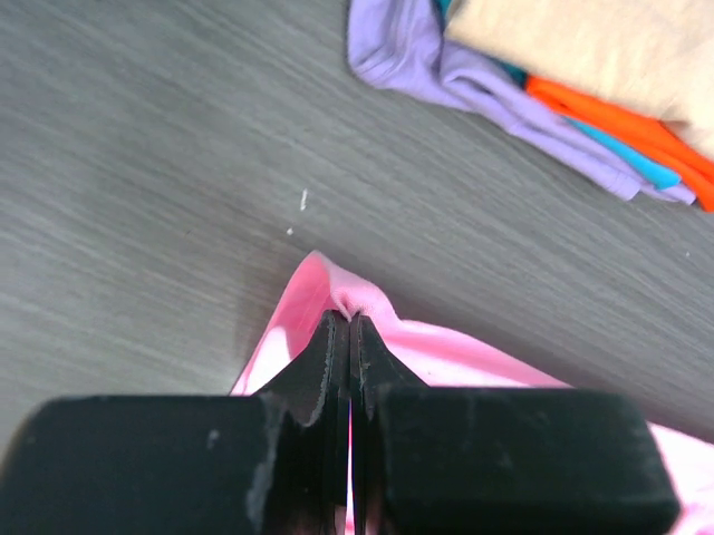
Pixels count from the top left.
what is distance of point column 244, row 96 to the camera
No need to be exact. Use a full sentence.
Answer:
Along the camera's viewing axis, point column 244, row 96 is 8 inches out.
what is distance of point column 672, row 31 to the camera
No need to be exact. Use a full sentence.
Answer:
Along the camera's viewing axis, point column 672, row 31 is 8 inches out.
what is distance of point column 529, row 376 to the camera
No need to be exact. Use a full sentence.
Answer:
Along the camera's viewing axis, point column 529, row 376 is 11 inches out.
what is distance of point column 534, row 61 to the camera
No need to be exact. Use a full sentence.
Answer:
Along the camera's viewing axis, point column 534, row 61 is 8 inches out.
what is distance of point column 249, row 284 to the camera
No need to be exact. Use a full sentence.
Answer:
Along the camera's viewing axis, point column 249, row 284 is 9 inches out.
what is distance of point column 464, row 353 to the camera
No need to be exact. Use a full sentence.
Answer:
Along the camera's viewing axis, point column 464, row 353 is 10 inches out.
